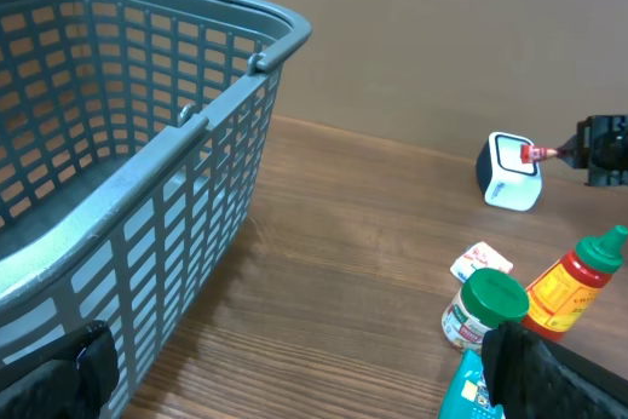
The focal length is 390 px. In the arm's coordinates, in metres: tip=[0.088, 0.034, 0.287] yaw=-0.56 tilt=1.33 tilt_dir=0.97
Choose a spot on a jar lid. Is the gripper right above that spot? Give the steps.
Jar lid: pixel (494, 297)
Where the gripper would land: below the image
Gap right in the image ≈ 0.241 m
Gap up in the image ≈ 0.205 m
Image right, in the arm's axes = (cos(yaw), sin(yaw)) = (cos(-0.56), sin(-0.56)) = (0.847, -0.531)
Image up, in the arm's axes = (-sin(yaw), cos(yaw)) = (0.531, 0.847)
Move = gap right · image right + gap up · image up = 0.241 · (0.847, -0.531) + 0.205 · (0.531, 0.847) = (0.313, 0.046) m
Goal = tip + move = (0.088, 0.034) + (0.313, 0.046) = (0.401, 0.080) m
Distance to move = √(0.313² + 0.046²) = 0.316 m
Lined up (within 0.02 m)? 0.316 ≥ 0.02, so no
